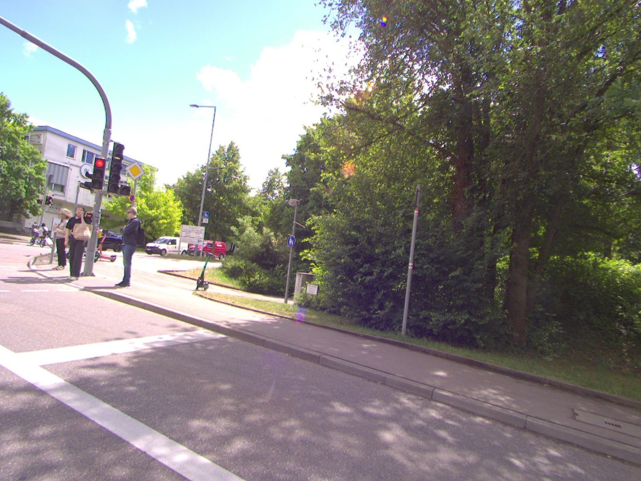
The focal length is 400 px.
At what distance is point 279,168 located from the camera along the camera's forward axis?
37.4m

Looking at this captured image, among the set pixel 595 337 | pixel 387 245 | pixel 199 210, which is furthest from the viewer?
pixel 199 210

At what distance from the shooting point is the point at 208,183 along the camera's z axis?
91.7 ft

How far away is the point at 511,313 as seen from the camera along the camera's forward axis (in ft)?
29.9

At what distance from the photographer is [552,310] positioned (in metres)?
10.9

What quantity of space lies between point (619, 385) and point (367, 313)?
15.2 ft

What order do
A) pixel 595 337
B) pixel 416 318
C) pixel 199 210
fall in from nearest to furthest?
1. pixel 416 318
2. pixel 595 337
3. pixel 199 210

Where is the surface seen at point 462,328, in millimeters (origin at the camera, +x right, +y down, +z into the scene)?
(3000, 1800, 8422)

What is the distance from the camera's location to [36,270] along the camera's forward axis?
1075 centimetres

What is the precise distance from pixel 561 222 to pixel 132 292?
10639mm

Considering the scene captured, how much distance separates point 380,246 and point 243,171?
21.5 meters

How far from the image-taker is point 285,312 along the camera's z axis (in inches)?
388

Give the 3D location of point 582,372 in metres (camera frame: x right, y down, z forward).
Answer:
(4.91, 2.40, 7.52)

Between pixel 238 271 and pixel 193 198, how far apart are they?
951 centimetres

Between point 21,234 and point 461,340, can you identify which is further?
point 21,234

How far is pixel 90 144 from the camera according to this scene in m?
42.8

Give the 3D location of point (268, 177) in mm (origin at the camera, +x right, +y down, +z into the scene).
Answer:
(-4913, -5629, 36949)

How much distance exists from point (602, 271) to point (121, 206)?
43.9m

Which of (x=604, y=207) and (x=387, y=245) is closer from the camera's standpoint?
(x=387, y=245)

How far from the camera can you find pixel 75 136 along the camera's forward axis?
41009mm

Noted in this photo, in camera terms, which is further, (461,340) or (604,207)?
(604,207)

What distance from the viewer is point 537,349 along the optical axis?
9.02 meters

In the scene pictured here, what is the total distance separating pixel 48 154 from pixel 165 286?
36289 mm
